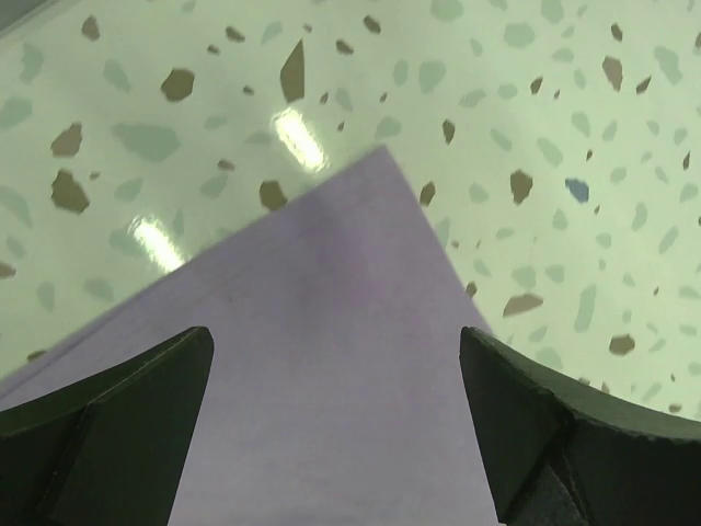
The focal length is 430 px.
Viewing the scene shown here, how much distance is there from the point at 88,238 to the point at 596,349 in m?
0.317

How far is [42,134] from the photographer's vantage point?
219 millimetres

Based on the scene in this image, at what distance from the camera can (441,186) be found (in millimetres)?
252

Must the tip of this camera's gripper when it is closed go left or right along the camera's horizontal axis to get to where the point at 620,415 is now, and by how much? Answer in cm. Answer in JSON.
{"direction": "right", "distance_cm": 5.4}

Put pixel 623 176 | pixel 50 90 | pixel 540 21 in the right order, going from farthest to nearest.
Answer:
pixel 623 176, pixel 540 21, pixel 50 90

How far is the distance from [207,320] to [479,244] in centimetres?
16.7

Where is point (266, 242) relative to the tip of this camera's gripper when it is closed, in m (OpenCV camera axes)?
(-0.043, -0.038, 0.094)

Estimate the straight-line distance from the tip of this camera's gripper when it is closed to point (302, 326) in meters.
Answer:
0.107

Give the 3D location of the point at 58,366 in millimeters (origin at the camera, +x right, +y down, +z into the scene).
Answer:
(-168, 56, 237)

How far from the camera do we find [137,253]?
0.234 metres

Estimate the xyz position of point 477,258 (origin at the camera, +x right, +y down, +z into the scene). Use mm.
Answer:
(73, -5, 261)

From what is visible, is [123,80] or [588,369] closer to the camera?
[123,80]

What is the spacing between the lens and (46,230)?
0.226m

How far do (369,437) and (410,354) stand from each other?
59 mm

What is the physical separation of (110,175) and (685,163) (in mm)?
346

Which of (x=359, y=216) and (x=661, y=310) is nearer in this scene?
(x=359, y=216)

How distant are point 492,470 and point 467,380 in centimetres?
3.0

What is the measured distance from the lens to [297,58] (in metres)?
0.231

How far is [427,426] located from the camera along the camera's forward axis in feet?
0.893

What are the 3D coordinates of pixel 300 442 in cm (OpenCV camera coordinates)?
(-3.5, 10.8, 26.2)

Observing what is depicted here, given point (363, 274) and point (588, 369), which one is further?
point (588, 369)

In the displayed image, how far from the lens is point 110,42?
0.217 metres

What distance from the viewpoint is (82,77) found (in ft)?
0.715

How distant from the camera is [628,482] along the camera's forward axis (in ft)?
0.193

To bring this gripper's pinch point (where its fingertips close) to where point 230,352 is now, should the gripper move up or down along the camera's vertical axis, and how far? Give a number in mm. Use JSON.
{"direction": "down", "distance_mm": 26}

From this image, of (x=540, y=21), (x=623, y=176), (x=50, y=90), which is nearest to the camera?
(x=50, y=90)

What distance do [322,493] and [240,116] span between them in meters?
0.232
